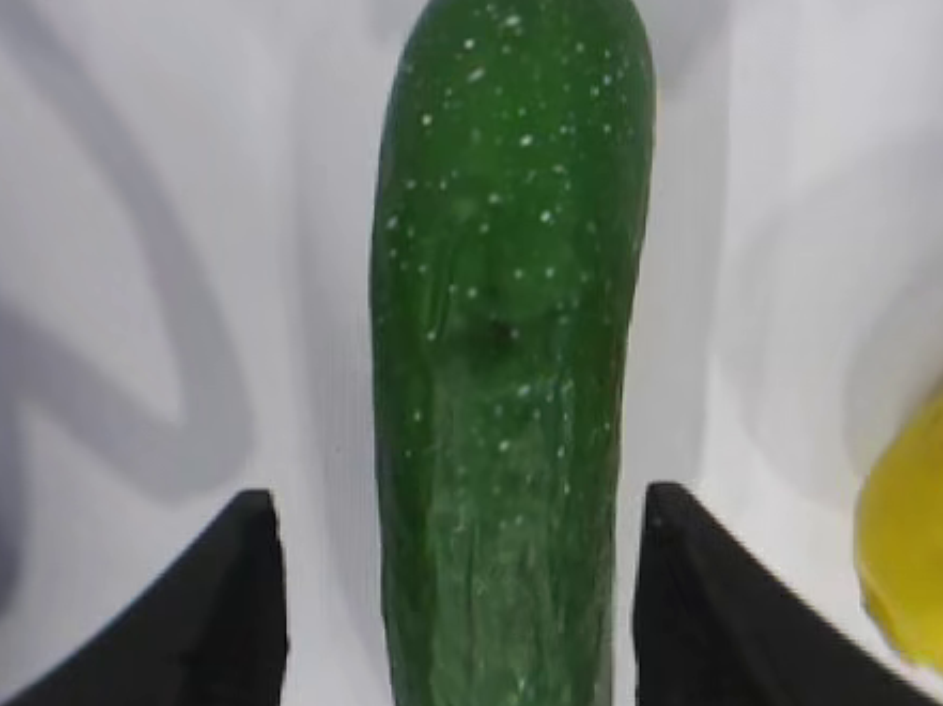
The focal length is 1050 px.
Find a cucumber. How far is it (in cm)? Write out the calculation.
Pixel: (505, 398)
Edges: (375, 404), (619, 421)
Span in pixels = sqrt((619 - 375)**2 + (421 - 404)**2) = 245 px
Actual span ~ 4.3 cm
Depth = focal length * actual span / span in pixels = 1050 * 4.3 / 245 = 18.4 cm
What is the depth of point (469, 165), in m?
0.169
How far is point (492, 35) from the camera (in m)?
0.169
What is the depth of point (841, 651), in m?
0.085
